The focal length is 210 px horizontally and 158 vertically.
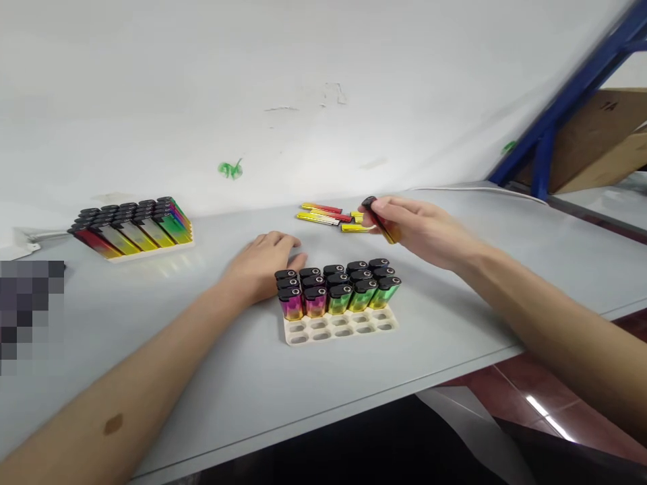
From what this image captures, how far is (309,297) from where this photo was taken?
0.18 m

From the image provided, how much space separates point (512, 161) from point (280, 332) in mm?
690

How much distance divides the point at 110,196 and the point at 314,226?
0.34m

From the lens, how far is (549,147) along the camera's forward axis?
48.4 cm

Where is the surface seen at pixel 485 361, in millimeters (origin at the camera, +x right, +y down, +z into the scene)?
(160, 157, 223)

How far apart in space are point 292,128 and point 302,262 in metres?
0.27

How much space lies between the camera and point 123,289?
266 mm

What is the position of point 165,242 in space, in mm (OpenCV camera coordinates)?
(-234, 0, 302)

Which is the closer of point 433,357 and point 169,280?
point 433,357

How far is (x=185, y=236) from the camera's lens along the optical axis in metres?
0.31

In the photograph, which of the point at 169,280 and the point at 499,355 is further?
the point at 169,280

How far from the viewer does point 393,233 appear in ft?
0.85

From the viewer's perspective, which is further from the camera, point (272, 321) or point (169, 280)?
point (169, 280)

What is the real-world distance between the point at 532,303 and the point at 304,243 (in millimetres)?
276

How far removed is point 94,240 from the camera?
258mm

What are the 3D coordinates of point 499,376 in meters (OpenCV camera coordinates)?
(0.635, 0.647, 0.820)

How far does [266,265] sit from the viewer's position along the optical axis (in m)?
0.25

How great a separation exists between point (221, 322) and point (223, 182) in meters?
0.30

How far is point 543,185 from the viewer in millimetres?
515

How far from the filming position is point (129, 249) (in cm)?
28.9

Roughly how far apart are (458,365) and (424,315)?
0.200 ft
